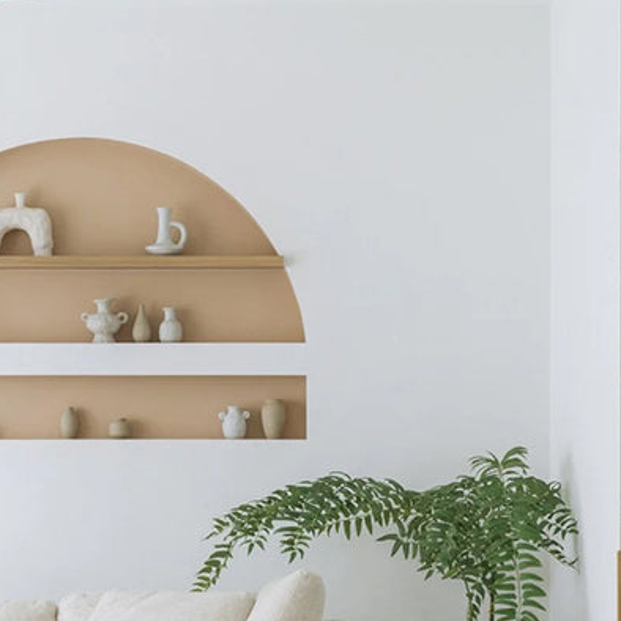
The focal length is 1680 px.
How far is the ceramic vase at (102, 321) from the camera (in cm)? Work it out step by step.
Opposite edges: (81, 320), (128, 320)
Physical size ≈ 16.3 cm
Apparent size = 128 - 81 = 47 px
Depth = focal length · physical size / apparent size = 1680 · 16.3 / 47 = 582.6 cm
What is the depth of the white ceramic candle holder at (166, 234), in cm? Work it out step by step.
Opposite edges: (165, 207), (165, 256)
Physical size ≈ 16.9 cm
Apparent size = 256 - 207 = 49 px
Depth = focal length · physical size / apparent size = 1680 · 16.9 / 49 = 579.4 cm
